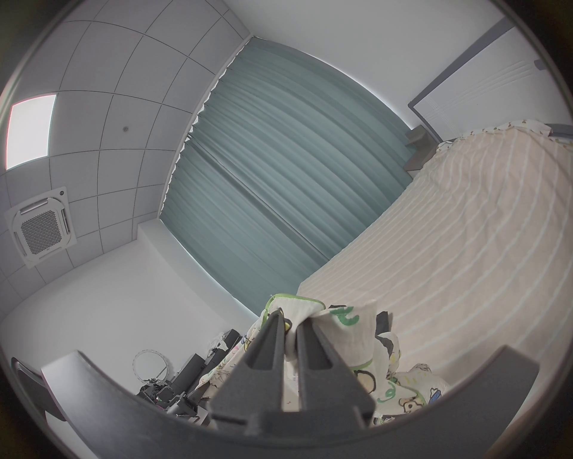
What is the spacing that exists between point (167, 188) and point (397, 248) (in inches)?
124.23

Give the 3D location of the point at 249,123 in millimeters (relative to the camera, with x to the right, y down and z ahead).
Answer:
(-422, -1236, 1573)

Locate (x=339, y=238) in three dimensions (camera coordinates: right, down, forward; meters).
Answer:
(0.609, 0.100, 1.704)

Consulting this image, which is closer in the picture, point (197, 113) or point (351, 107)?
point (351, 107)

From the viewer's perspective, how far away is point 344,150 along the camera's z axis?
1.416 m

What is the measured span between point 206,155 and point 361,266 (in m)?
2.198

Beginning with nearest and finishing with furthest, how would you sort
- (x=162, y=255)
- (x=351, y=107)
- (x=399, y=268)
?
(x=399, y=268) → (x=351, y=107) → (x=162, y=255)

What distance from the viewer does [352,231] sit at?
1.640 metres

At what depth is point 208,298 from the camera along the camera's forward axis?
7.151 ft

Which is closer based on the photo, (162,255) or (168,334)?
(168,334)

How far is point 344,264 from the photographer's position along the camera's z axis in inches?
46.14

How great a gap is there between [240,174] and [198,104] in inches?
49.02

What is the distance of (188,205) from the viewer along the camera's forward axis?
2.180m

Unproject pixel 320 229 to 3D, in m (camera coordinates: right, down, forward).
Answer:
(0.398, 0.002, 1.735)

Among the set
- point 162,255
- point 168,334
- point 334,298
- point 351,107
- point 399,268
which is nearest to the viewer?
point 399,268

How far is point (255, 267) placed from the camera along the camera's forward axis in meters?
2.158

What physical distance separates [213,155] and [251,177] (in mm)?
646

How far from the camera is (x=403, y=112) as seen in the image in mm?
1006

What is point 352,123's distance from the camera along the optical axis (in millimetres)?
1306

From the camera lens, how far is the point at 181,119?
1.548m

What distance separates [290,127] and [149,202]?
2.518 meters

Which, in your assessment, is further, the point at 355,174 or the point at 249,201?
the point at 249,201

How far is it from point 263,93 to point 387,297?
2.156 meters
